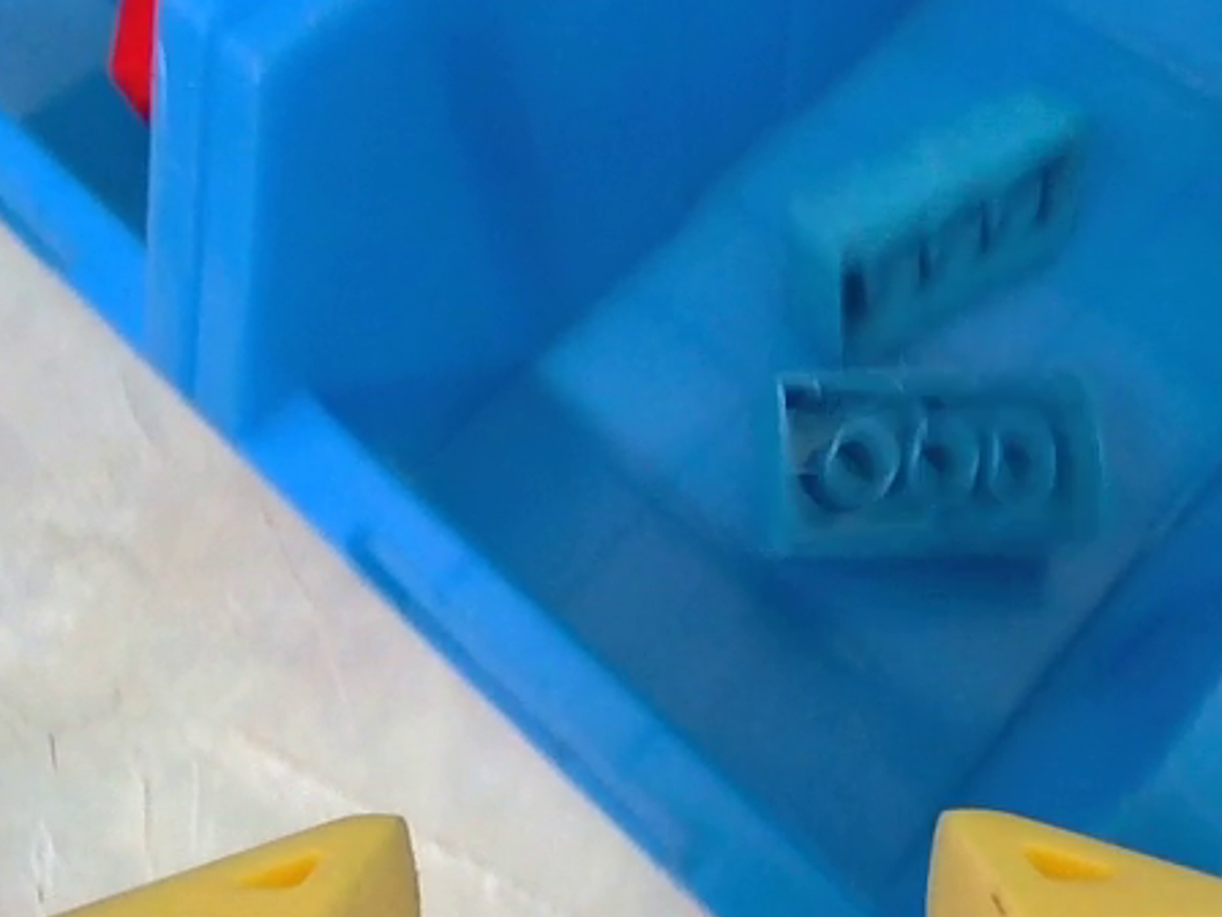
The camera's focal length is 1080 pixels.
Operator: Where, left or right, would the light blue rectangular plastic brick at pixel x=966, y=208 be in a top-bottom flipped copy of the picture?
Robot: right
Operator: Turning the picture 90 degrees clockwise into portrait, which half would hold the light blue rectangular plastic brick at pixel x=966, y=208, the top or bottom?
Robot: bottom
